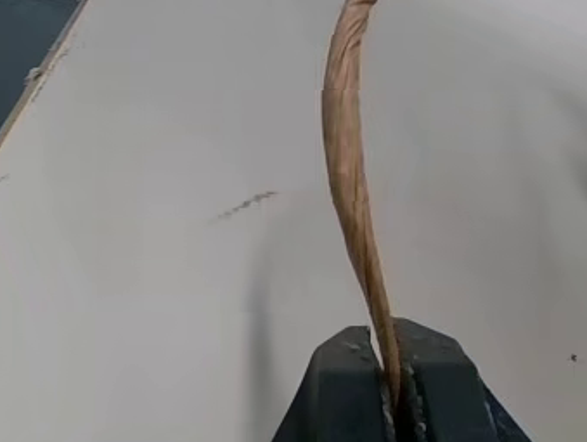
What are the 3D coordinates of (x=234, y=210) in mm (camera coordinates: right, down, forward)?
(-11, -2, 133)

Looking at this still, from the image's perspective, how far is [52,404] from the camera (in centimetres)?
9.4

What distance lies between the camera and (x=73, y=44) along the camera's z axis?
0.487 ft

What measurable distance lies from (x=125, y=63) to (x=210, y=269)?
5.7 centimetres

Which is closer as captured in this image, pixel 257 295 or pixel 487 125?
pixel 257 295

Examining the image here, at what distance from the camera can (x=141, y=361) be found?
0.104 m

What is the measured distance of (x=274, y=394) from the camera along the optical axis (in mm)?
109

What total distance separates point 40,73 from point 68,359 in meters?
0.065

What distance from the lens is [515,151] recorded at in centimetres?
19.2

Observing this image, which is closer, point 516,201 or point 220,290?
point 220,290

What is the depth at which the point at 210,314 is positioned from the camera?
0.115 metres

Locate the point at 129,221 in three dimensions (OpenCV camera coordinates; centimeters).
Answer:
(-2.9, 0.0, 12.2)

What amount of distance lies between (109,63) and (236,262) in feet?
0.184

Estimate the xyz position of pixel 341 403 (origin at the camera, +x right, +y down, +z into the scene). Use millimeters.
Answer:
(5, 19, 71)

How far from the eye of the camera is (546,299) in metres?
0.152

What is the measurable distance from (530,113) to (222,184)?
0.118m

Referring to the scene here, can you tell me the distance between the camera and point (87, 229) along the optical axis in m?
0.117

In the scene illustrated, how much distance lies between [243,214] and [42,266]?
4.0 cm

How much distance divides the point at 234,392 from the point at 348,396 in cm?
3.9

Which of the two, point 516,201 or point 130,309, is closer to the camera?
point 130,309

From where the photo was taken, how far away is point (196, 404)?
0.102 m
